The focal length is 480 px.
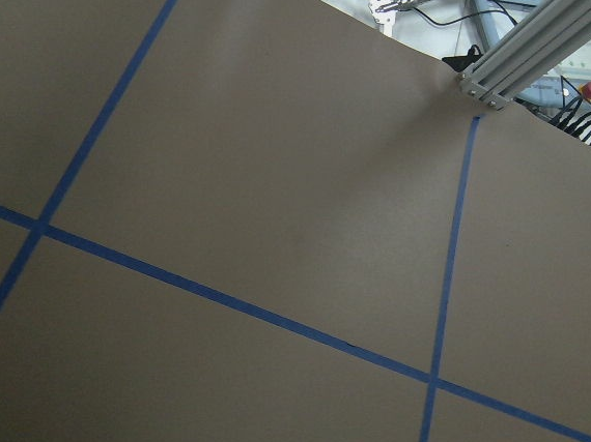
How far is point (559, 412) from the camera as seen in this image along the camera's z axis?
529 millimetres

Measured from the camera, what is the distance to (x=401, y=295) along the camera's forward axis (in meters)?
0.512

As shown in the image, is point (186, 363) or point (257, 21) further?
point (257, 21)

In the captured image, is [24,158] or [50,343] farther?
[24,158]

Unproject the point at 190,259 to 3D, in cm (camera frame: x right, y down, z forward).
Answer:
(-9.8, 3.6, 45.2)

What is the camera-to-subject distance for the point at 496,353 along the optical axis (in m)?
0.528

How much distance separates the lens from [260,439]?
16.60 inches

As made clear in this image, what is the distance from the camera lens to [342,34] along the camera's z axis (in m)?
0.601

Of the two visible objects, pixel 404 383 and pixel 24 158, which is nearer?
pixel 24 158

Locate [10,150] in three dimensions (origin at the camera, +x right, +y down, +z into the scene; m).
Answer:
(-0.254, -0.063, 0.431)

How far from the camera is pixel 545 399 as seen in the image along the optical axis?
52.9 cm

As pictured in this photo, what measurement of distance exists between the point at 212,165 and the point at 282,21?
8.46 inches

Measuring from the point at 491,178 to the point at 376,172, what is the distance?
0.537 feet

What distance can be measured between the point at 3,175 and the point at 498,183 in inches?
21.44

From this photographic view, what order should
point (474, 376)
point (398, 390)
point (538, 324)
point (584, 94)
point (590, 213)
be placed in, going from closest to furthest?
point (398, 390), point (474, 376), point (538, 324), point (590, 213), point (584, 94)

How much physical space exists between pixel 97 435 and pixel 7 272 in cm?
15.2

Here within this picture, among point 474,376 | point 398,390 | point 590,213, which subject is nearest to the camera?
point 398,390

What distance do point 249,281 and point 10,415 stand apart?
21.8cm

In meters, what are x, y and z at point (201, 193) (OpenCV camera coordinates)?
(-0.093, -0.028, 0.476)

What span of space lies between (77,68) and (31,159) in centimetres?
10.6

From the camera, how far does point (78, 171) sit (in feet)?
1.459

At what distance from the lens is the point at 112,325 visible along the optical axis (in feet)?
1.354

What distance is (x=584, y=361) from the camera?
563mm
